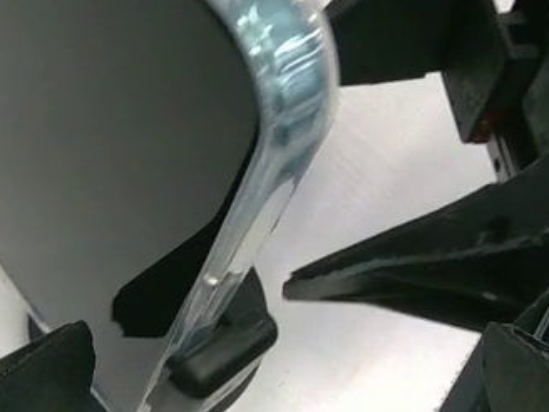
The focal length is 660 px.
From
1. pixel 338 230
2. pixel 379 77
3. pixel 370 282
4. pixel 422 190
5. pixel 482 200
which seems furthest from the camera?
pixel 422 190

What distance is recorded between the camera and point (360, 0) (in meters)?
0.24

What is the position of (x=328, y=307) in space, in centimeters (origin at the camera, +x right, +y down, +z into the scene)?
(2.9, 5.4, 34.8)

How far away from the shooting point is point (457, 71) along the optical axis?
26.0 centimetres

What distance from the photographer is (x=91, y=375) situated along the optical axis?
147 millimetres

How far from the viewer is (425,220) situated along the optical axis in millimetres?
196

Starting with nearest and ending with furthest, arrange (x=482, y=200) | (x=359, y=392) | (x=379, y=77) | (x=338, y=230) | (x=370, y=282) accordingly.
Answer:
(x=482, y=200)
(x=370, y=282)
(x=379, y=77)
(x=359, y=392)
(x=338, y=230)

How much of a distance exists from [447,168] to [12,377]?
1.099 feet

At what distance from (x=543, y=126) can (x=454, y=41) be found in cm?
6.7

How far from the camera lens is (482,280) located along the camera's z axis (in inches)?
8.09

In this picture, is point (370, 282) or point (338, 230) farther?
point (338, 230)

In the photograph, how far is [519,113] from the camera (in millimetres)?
238

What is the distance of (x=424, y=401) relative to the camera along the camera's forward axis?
0.35 m

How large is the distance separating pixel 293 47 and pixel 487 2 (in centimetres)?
16.9

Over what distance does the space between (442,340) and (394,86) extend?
0.518ft

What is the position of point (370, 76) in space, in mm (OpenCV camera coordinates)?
(39, -52, 272)

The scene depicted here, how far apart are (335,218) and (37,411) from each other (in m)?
0.27

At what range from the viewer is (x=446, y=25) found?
0.25 metres

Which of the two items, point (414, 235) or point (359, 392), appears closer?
point (414, 235)

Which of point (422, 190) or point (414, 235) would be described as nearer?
point (414, 235)

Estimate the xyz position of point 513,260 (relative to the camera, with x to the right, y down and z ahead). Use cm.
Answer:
(7.3, 1.7, 19.9)

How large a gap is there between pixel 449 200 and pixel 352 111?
7.9 cm

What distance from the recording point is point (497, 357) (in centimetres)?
13.4
